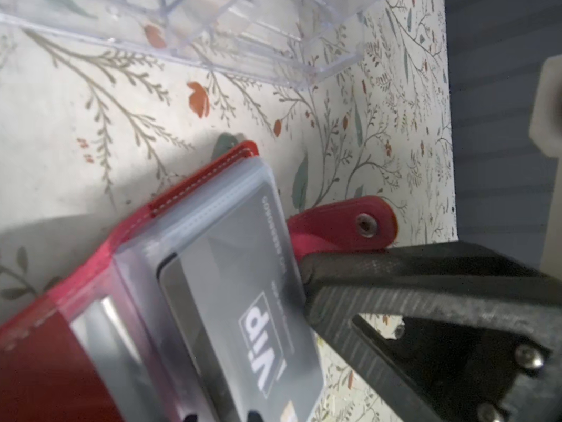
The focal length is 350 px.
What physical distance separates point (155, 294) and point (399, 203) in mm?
297

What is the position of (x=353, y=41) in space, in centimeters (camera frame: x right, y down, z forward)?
(4.6, -10.8, 26.1)

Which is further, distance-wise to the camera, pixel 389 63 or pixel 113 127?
pixel 389 63

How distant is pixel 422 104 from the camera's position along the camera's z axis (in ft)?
1.447

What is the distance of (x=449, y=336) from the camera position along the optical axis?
0.432 ft

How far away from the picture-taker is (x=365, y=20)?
0.284 meters

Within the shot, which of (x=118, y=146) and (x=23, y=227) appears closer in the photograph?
(x=23, y=227)

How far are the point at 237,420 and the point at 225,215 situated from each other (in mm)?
52

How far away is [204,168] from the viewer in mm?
121

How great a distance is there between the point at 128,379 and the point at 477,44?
2.341ft

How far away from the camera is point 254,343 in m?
0.101

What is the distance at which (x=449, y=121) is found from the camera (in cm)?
59.7

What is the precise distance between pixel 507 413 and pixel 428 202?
1.163 feet

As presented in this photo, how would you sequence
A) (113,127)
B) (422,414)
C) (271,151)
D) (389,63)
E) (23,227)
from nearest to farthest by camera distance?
(23,227) < (113,127) < (422,414) < (271,151) < (389,63)

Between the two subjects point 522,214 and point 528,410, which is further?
point 522,214

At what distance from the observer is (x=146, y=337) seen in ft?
0.267

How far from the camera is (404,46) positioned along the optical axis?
0.383 meters

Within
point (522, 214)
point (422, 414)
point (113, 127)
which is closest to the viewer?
point (113, 127)

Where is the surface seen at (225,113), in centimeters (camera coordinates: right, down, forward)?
(-2.2, -3.5, 13.6)

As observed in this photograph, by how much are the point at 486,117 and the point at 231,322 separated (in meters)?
0.655

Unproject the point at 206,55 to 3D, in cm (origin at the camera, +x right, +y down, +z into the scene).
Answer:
(-2.8, -5.2, 12.7)

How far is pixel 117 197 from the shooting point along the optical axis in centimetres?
9.3

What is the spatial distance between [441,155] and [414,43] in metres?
0.163
